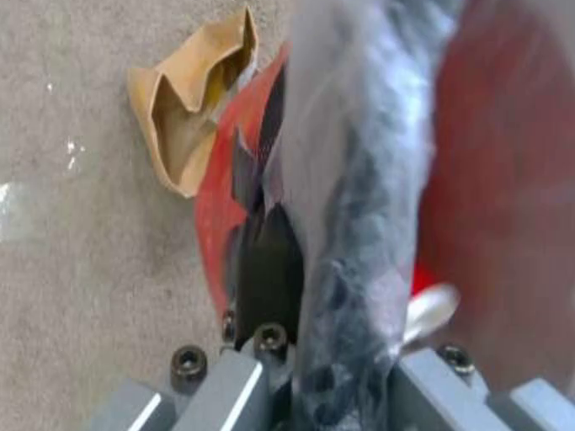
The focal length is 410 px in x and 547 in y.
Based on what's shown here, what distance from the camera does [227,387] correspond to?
0.083 meters

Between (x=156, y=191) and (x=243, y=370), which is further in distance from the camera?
(x=156, y=191)

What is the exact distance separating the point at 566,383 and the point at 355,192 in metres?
0.174

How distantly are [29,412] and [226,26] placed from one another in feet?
1.113

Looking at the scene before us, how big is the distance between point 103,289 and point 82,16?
20.9cm

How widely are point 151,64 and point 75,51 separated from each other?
0.076 m

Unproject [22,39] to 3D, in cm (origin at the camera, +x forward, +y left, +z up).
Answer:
(38.1, 25.8, 12.9)

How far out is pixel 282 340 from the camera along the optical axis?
0.324ft

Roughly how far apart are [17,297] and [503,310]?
1.285 feet

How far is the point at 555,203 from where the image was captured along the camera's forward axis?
0.670ft

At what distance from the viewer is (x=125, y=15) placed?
0.424m

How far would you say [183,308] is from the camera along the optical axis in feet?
1.388

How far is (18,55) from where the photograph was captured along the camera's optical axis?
1.241 ft

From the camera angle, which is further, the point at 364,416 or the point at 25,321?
the point at 25,321

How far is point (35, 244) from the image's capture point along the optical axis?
371 mm

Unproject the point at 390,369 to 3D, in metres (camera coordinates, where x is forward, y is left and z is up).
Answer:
(0.091, -0.022, -0.025)

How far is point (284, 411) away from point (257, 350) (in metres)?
0.012

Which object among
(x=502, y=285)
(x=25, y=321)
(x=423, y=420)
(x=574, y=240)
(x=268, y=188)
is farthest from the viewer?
(x=25, y=321)

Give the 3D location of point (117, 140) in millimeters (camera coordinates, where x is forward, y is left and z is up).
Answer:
(410, 175, 58)

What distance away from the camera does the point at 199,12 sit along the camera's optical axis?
45.7 centimetres

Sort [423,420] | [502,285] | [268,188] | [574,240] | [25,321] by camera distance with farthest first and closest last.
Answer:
1. [25,321]
2. [502,285]
3. [574,240]
4. [268,188]
5. [423,420]

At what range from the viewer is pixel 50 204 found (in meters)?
0.379

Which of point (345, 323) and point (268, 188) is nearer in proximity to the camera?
point (345, 323)
